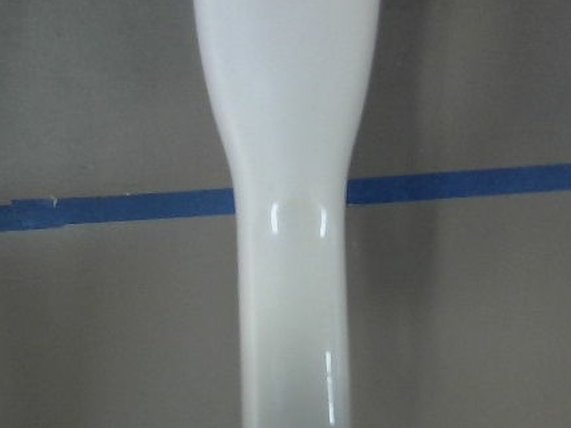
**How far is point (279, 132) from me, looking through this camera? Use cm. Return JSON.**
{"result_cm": 13.0}

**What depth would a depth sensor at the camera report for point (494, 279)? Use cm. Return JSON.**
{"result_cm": 24.1}

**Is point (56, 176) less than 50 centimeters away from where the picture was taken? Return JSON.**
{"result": true}

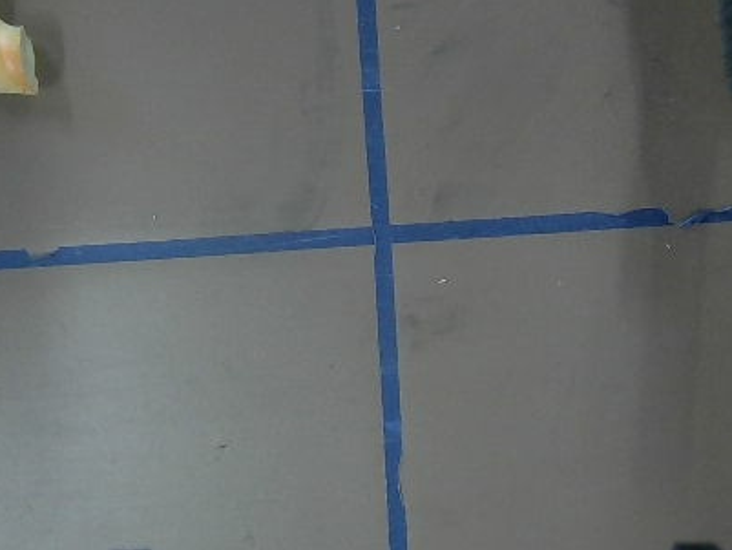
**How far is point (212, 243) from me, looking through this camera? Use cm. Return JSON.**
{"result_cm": 45.2}

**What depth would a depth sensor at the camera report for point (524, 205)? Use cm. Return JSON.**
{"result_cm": 45.3}

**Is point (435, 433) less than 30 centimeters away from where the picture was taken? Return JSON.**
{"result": false}

